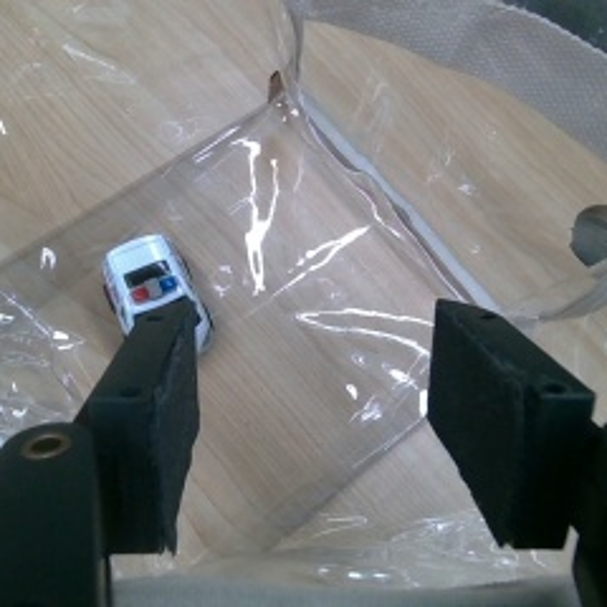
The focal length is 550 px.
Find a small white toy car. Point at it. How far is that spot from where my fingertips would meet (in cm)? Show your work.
Where the fingertips would meet: at (313, 345), depth ≈ 11.2 cm
Small white toy car: at (145, 269), depth ≈ 24.8 cm
Ahead = object depth − fingertip depth = 24.8 − 11.2 = 13.6 cm
Right of the fingertips ≈ -6.4 cm
Down from the fingertips ≈ -2.4 cm
Straight-line distance = √(ahead² + right² + down²) = √(13.6² + (-6.4)² + (-2.4)²) = 15.2 cm
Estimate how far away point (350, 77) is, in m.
0.341
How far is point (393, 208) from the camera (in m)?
0.316
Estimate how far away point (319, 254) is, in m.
0.303
